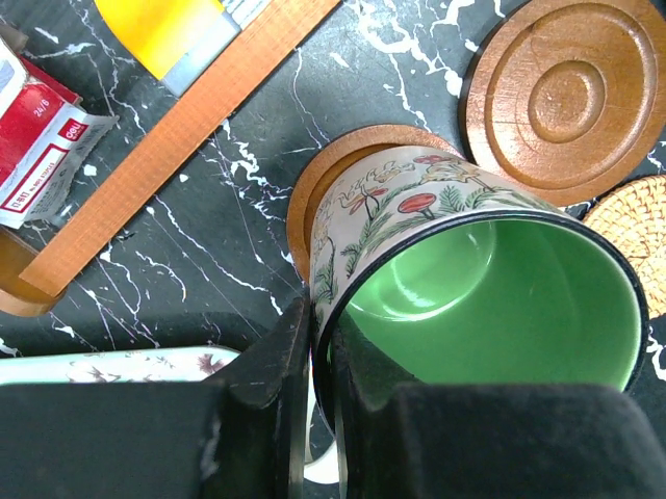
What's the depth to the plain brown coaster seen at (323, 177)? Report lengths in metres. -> roughly 0.212 m
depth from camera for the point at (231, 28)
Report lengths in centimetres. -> roughly 17.6 cm
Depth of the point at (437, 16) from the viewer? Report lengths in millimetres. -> roughly 199 mm
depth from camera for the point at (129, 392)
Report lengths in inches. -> roughly 1.3 in
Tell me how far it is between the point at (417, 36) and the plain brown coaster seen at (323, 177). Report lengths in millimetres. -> roughly 84 mm
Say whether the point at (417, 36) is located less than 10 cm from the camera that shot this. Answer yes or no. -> no
